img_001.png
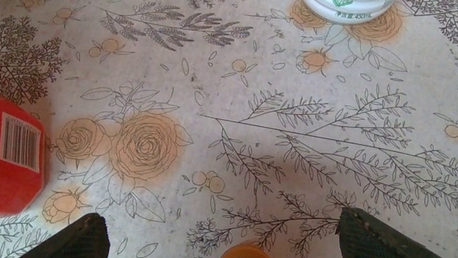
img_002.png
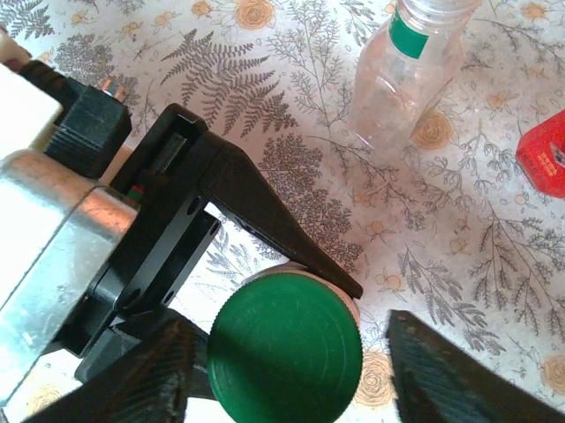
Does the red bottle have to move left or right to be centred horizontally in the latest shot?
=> left
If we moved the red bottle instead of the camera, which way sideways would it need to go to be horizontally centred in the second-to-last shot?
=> right
